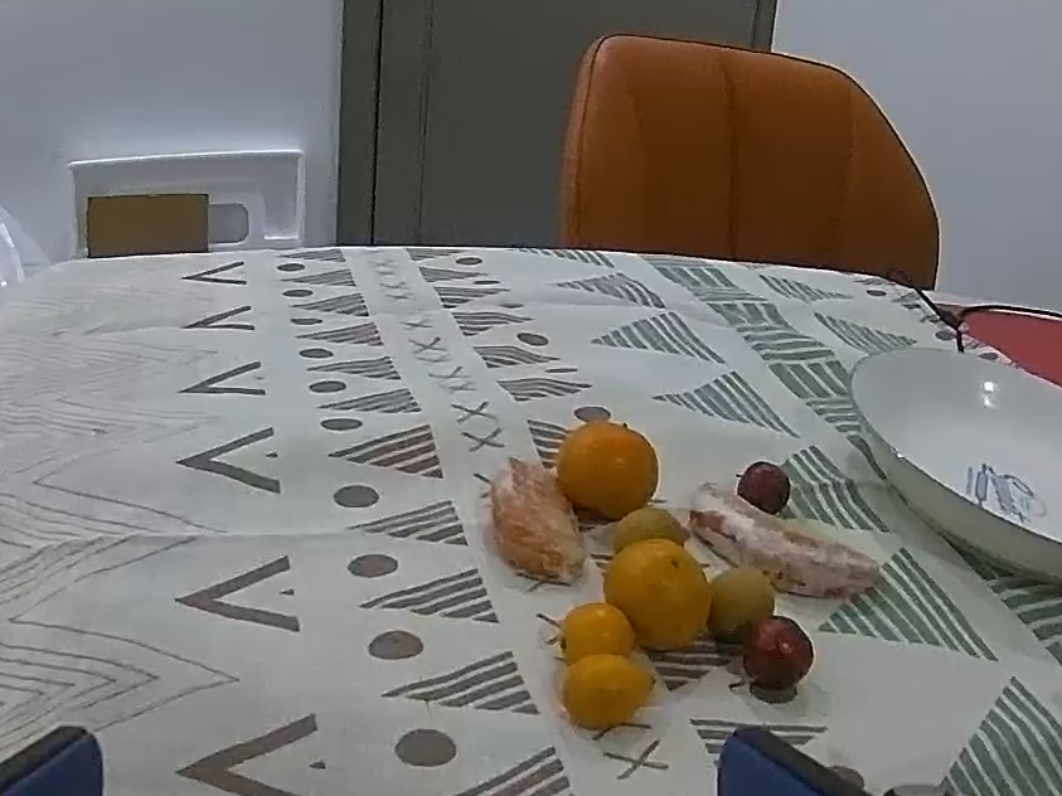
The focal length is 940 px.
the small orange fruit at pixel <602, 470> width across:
0.043 m
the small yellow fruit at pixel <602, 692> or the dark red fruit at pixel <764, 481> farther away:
The dark red fruit
